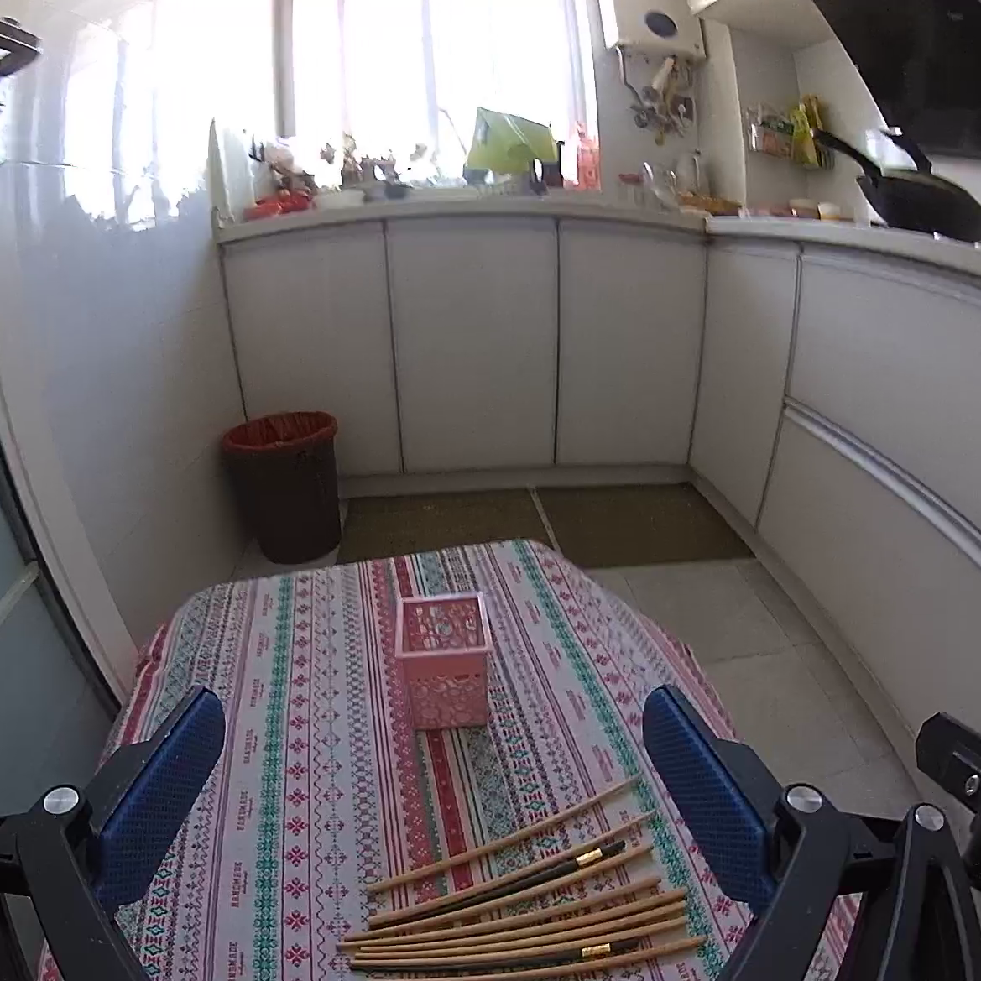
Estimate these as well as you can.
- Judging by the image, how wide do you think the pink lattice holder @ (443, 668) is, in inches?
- Just about 2.8 inches.
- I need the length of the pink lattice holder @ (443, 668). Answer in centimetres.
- I'd guess 12.1 centimetres.
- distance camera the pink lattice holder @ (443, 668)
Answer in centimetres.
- 41.2 centimetres or so.
